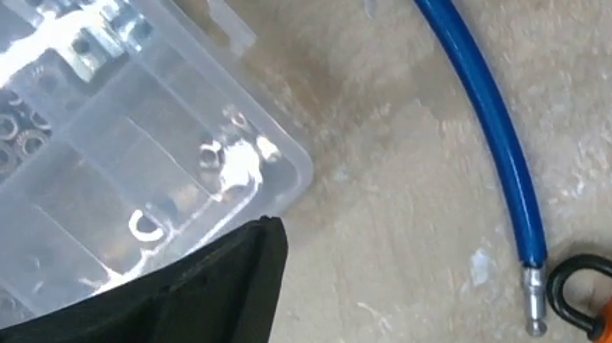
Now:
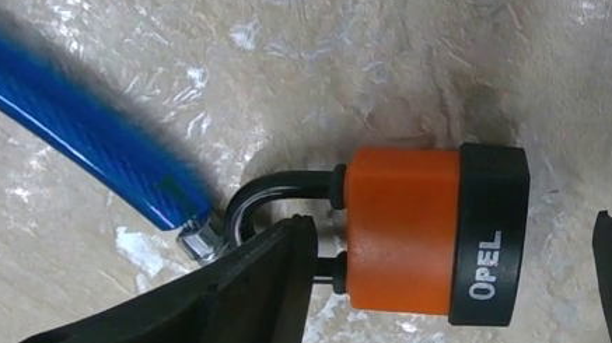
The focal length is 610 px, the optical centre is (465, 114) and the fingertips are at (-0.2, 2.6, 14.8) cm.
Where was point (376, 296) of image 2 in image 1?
out of view
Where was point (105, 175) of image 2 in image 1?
[510, 190]
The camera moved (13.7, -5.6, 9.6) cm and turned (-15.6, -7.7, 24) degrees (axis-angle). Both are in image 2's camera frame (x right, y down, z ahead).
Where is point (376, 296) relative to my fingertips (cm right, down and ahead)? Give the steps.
Match in image 1: out of view, so can't triangulate
Depth ≈ 14.8 cm
Right of the camera = (x - centre x) × depth / focal length = (376 - 465) × 14.8 / 610 = -2.2 cm
Down from the camera = (y - centre y) × depth / focal length = (296 - 114) × 14.8 / 610 = 4.4 cm
Offset = (right, down, depth) - fingertips = (-2.2, 4.4, 14.8) - (-0.2, 2.6, 14.8) = (-2.0, 1.8, 0.0) cm
Between the fingers? maybe
